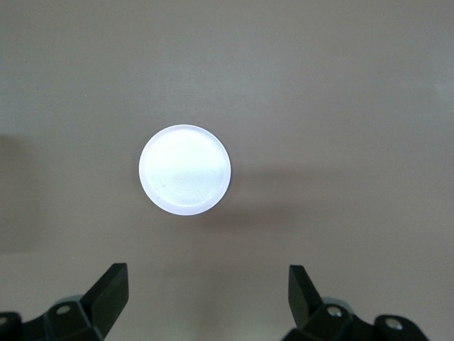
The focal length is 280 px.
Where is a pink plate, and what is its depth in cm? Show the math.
Pixel: (185, 171)
Edges: (139, 170), (230, 170)
Size in the image = 230 - 139 = 91 px
Real size ≈ 18.3 cm
Depth = focal length × real size / size in the image = 280 × 18.3 / 91 = 56.3 cm
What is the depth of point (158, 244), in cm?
58.8
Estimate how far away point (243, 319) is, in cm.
61.1
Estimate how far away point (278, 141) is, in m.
0.55
